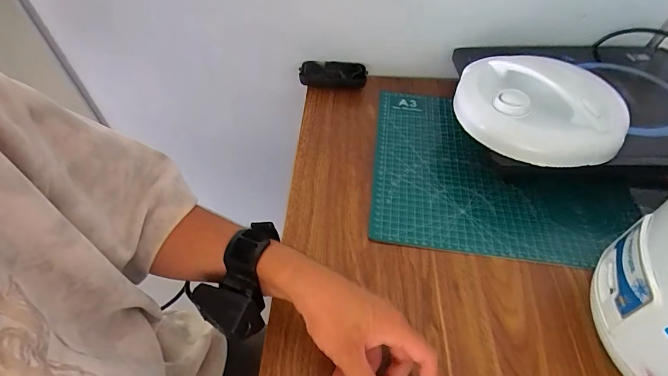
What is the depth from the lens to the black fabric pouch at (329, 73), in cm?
67.7
